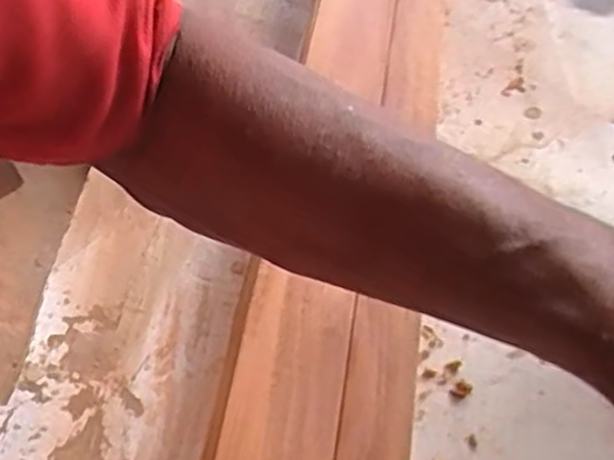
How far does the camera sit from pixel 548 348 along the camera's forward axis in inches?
9.67

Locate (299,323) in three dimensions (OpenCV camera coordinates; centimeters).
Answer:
(-0.4, 5.1, 40.3)

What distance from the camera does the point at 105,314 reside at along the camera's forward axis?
46.3 cm

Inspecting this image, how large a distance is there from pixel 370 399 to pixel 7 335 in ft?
3.999

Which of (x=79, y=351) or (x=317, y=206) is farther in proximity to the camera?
(x=79, y=351)

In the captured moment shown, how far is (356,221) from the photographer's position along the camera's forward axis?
266mm

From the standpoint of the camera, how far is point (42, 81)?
10.35 inches

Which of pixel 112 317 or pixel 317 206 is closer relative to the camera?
pixel 317 206

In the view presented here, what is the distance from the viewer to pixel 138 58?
11.42 inches

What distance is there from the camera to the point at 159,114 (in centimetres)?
30.0

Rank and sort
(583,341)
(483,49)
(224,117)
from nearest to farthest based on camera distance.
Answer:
(583,341) < (224,117) < (483,49)

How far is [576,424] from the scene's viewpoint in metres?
0.426

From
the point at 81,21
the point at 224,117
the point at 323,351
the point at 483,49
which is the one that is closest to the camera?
the point at 81,21

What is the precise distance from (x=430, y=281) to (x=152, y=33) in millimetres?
144

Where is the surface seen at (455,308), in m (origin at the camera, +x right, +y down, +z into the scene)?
(0.051, 0.028, 0.264)

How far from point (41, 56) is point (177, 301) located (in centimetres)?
23.9

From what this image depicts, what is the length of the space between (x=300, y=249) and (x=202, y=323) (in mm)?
192

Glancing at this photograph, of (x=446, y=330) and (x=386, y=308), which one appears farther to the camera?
(x=446, y=330)

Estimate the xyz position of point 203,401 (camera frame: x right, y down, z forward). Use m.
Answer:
(-0.061, 0.100, 0.429)

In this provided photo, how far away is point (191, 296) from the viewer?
47.3 centimetres

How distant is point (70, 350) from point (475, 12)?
42.4 centimetres

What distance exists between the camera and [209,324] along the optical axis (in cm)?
46.2

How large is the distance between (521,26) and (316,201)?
0.417 meters
